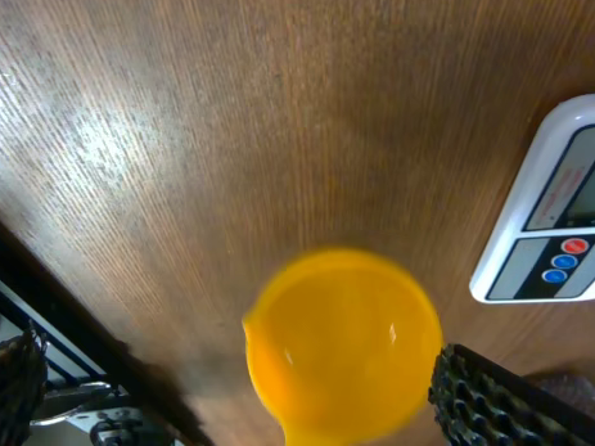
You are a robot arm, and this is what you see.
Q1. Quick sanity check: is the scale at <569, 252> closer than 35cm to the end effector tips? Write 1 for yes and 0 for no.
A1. 1

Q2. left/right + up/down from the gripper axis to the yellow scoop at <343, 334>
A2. 3.6cm to the right and 3.4cm down

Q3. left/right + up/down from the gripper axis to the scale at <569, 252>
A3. 17.7cm to the right and 4.5cm down

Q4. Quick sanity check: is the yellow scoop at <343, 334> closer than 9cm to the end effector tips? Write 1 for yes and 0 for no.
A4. 1

